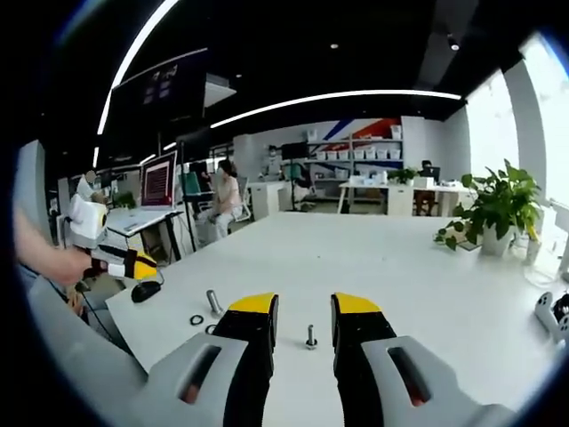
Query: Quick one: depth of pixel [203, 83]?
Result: 0.533 metres
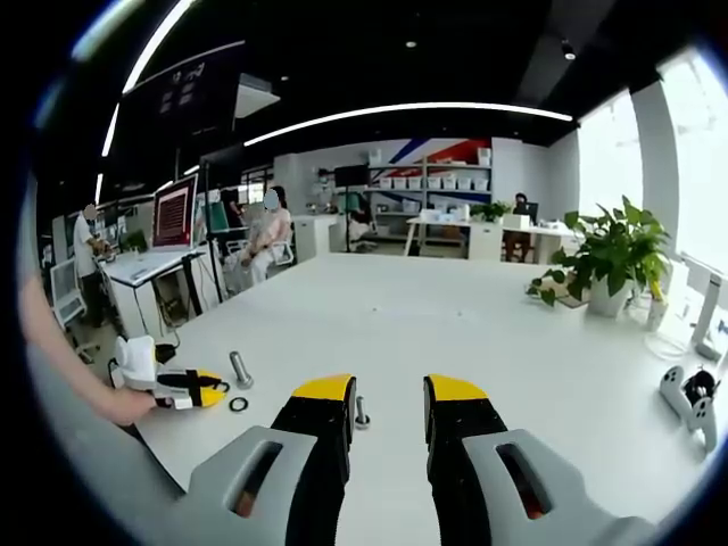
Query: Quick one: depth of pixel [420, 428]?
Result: 0.258 metres
